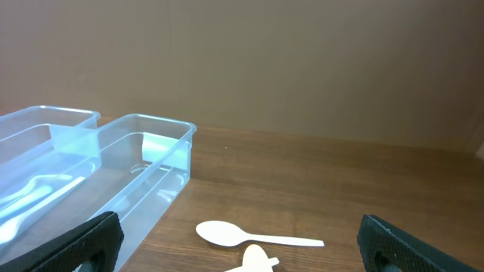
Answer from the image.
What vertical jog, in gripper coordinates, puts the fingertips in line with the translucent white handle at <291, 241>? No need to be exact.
Down by 190 mm.

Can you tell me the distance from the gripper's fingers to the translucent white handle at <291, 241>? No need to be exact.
259 mm.

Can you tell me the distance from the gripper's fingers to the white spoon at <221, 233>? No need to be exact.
235 mm.

